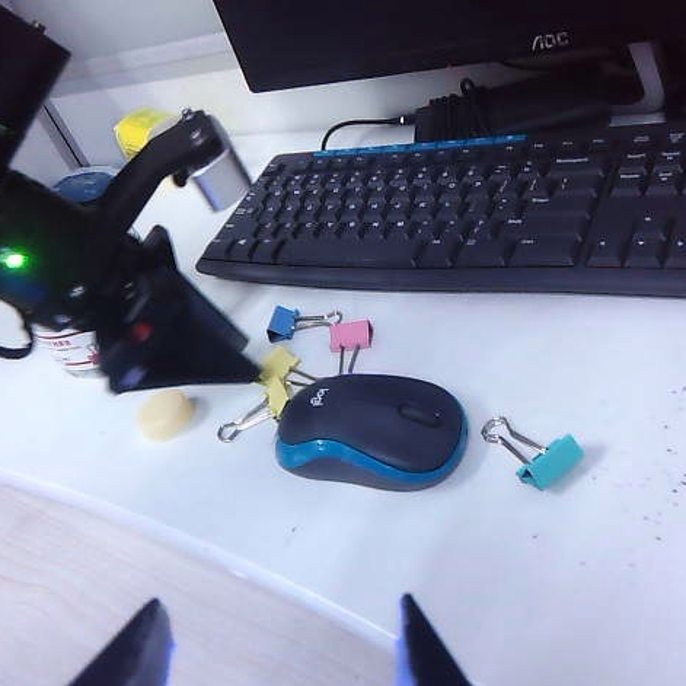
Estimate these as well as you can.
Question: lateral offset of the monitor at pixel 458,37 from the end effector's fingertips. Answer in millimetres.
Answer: Right 74 millimetres

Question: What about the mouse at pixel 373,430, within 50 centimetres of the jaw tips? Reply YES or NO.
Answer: YES

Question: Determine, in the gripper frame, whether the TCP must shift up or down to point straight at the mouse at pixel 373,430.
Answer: Down

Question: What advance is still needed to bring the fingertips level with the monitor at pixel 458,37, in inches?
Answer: Roughly 17.2 inches

